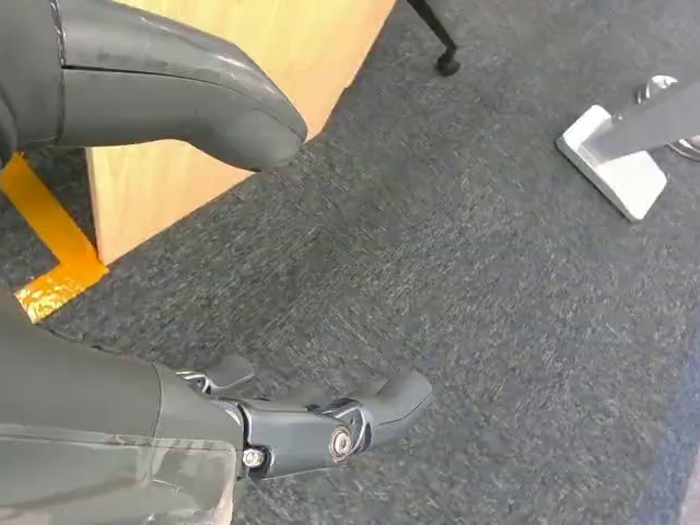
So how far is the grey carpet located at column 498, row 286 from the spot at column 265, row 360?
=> 602 mm
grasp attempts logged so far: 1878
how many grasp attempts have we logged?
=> 1878 grasp attempts
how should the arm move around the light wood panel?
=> Slowly, keeping the fingers clear of its edges.
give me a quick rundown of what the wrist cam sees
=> The camera looks down at a dark grey carpet, with dark grey robot fingers coming in from the left. A light wood panel sits at the upper left next to some orange-yellow tape. A grey post on a pale base plate is at the upper right, and the open floor between the fingers is empty.
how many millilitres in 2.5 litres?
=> 2500 mL
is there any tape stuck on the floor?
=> Yes, there is.
